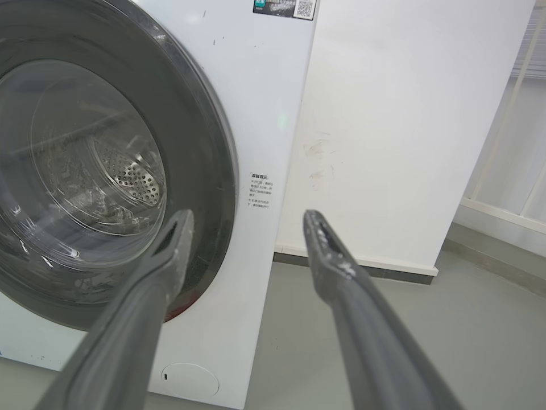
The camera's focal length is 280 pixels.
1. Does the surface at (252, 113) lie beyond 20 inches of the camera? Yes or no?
no
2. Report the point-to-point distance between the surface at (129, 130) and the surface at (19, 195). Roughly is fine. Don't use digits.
nine inches
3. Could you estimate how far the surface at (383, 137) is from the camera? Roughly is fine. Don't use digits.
thirty-six inches
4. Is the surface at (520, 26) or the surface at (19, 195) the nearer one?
the surface at (19, 195)
